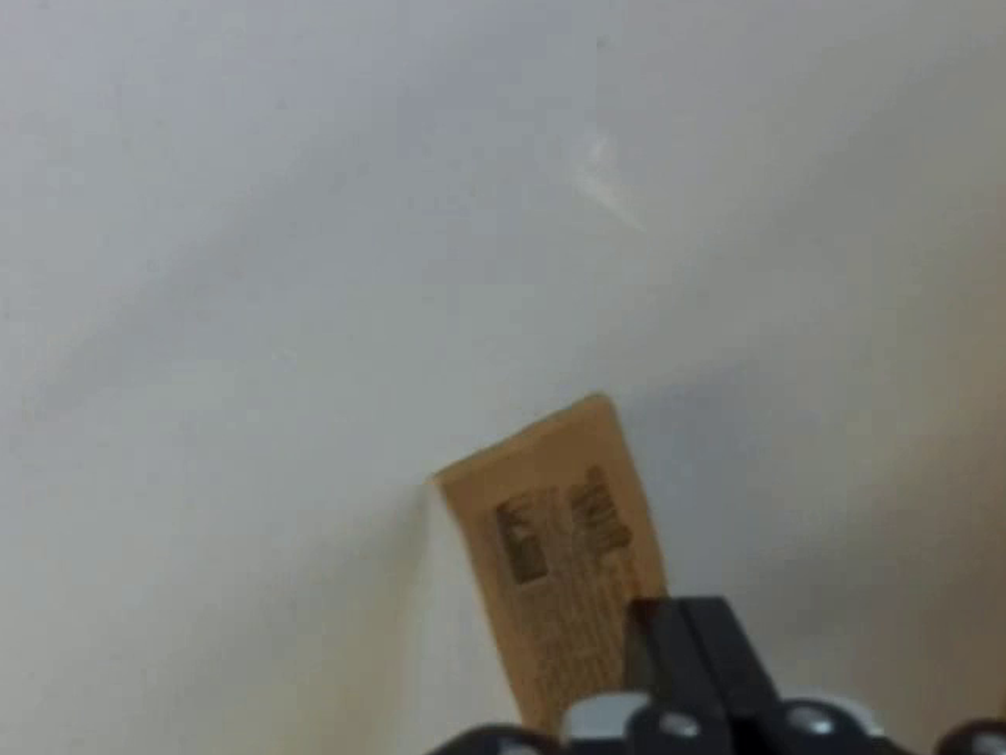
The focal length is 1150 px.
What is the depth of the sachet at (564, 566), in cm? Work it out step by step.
Real span ≈ 3.1 cm
Opposite edges: (480, 597), (655, 533)
Apparent span = √((655 − 480)² + (597 − 533)²) = 186 px
Depth = focal length × real span / apparent span = 1150 × 3.1 / 186 = 19.2 cm
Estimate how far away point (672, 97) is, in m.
0.201
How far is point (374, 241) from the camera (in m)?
0.199
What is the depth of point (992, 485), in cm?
24.0
